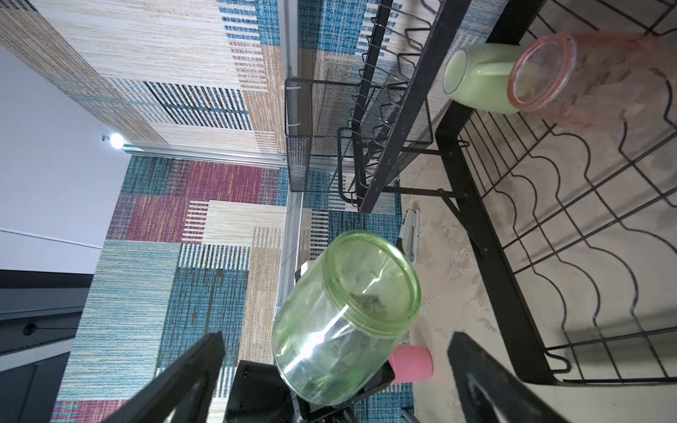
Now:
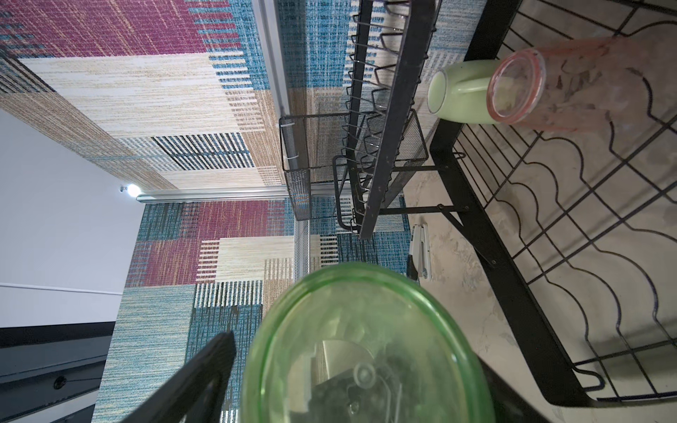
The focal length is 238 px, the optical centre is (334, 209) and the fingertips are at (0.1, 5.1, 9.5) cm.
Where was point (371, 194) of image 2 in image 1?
[379, 166]
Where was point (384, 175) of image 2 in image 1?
[397, 145]
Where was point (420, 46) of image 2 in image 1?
[462, 5]
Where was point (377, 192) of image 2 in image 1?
[386, 165]
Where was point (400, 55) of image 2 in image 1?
[438, 14]
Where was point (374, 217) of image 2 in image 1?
[378, 191]
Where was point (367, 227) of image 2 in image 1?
[369, 201]
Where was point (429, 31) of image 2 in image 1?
out of view
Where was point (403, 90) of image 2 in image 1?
[435, 54]
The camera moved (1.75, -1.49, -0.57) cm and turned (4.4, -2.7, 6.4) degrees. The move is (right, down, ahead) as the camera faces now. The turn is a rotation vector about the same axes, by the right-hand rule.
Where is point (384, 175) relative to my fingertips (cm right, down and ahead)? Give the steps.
Same point in image 1: (397, 145)
Lens distortion: small, but non-square pixels can throw off triangulation
Estimated depth ≈ 25.9 cm
Right of the camera ≈ 5.4 cm
Down from the camera ≈ -3.5 cm
From the fingertips = (right, down, depth) - fingertips = (5.4, -3.5, 25.9) - (0.1, 5.1, 9.5) = (5.3, -8.6, 16.4) cm
If I closed now, would that point be between the fingertips? no
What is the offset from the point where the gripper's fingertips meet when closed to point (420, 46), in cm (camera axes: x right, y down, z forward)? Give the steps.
Same point in image 1: (462, 5)
Lens distortion: small
Without the rotation = (462, 5) rotated by (-4.4, 2.7, -6.4) degrees = (446, 18)
Disparity in y = 18 - 46 = -28 px
Pixels from centre = 18 - 209 = -191 px
Depth = (focal length × move down - pixels from centre × move ahead) / disparity = (238 × (-1.49) - (-191) × (-0.57)) / (-28) = (-354.62 - 108.87) / (-28) = -463.49 / (-28) = 16.6 cm
Right of the camera ≈ 6.0 cm
Down from the camera ≈ -10.6 cm
From the fingertips = (right, down, depth) - fingertips = (6.0, -10.6, 16.6) - (0.1, 5.1, 9.5) = (5.9, -15.7, 7.1) cm
If I closed now, would that point be between the fingertips? no
